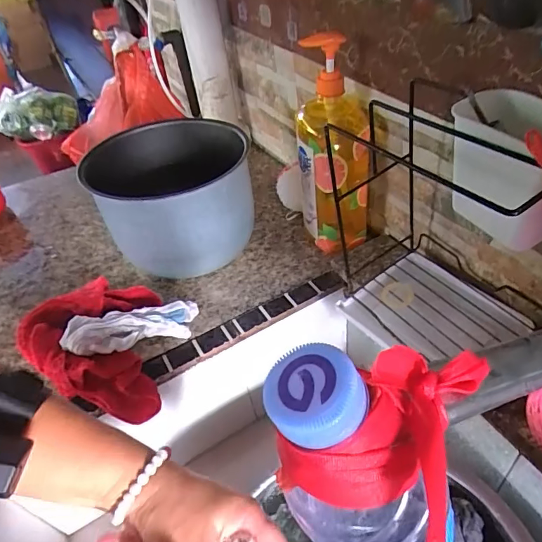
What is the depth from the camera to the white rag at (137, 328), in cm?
56.5
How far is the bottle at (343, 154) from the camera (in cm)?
60.8
